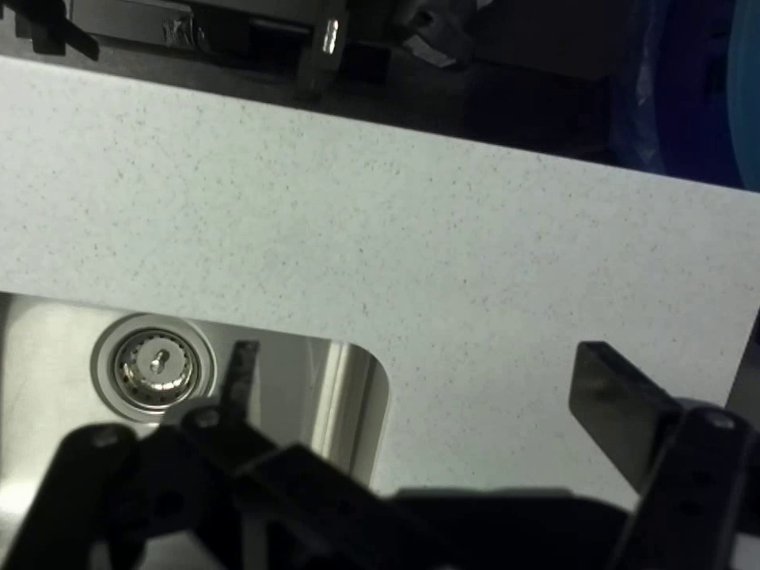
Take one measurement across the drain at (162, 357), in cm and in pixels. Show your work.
Physical span ~ 11.9 cm
Endpoints: (98, 391), (203, 337)
Span in the image = sqrt((203 - 98)**2 + (391 - 337)**2) = 118 px
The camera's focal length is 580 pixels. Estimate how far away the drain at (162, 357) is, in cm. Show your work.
Depth = focal length * physical span / span in the image = 580 * 11.9 / 118 = 58.5 cm
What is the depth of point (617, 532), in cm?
8.7
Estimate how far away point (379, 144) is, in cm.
38.3
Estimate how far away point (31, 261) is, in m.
0.389
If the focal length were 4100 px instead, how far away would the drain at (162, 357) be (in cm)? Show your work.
Depth = focal length * physical span / span in the image = 4100 * 11.9 / 118 = 413.5 cm
